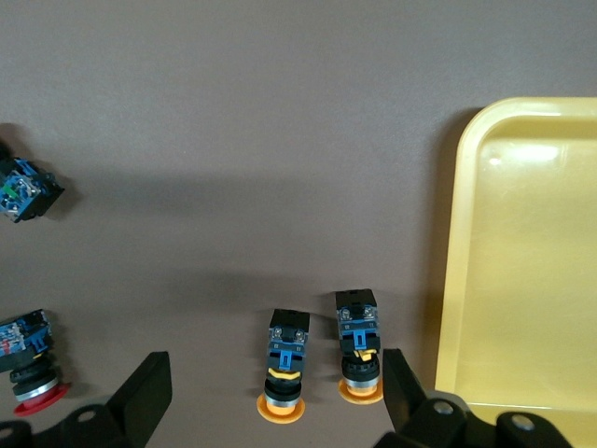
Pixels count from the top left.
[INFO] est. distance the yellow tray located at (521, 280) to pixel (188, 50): 0.307 m.
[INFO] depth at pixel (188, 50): 0.266 m.
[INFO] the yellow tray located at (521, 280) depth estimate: 0.277 m.
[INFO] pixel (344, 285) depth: 0.289 m.
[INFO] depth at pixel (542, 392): 0.292 m.
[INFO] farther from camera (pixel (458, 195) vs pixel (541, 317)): Pixel (541, 317).
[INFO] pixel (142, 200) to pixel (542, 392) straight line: 0.360 m.
